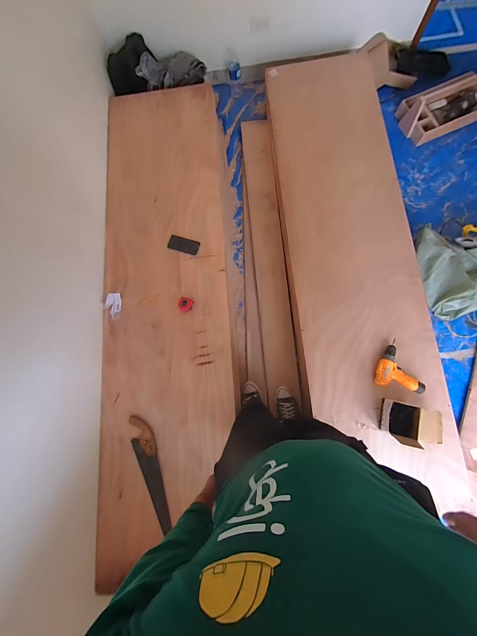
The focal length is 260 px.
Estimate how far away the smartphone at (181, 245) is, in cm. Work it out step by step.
Edges: (168, 240), (199, 249)
Physical span across the line of sight ≈ 15.5 cm
Span in pixels = sqrt((199 - 168)^2 + (249 - 240)^2) = 32 px
Distance from the camera = focal length * physical span / span in pixels = 260 * 15.5 / 32 = 125.9 cm
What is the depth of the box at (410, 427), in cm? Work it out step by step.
Edges: (379, 418), (442, 433)
Physical span across the line of sight ≈ 26.6 cm
Span in pixels = sqrt((442 - 379)^2 + (433 - 418)^2) = 65 px
Distance from the camera = focal length * physical span / span in pixels = 260 * 26.6 / 65 = 106.4 cm
